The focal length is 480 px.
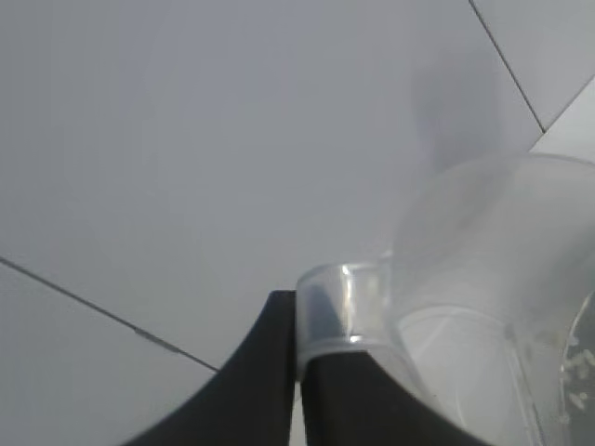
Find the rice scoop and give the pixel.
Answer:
[483,280]

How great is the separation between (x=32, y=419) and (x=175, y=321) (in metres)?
0.127

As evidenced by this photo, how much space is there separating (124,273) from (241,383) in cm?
30.5

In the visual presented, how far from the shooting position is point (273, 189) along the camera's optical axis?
0.380 meters

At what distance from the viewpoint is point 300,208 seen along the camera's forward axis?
39.9 centimetres

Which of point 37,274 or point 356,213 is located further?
point 356,213

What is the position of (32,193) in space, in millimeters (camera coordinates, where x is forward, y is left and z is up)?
(304, 173, 11)

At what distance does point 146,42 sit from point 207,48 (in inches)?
1.53

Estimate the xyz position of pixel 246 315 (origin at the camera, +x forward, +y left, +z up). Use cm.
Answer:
(42.3, 5.3, -9.2)

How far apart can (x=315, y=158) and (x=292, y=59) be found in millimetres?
81

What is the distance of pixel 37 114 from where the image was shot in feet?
0.941

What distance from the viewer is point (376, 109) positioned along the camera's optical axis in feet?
1.275

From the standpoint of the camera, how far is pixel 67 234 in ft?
1.064

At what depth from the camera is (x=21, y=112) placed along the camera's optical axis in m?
0.283

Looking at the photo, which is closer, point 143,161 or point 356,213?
point 143,161

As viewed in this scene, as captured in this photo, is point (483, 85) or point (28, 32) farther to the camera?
point (483, 85)

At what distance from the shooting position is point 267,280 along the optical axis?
0.416m

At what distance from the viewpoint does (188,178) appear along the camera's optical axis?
13.60 inches
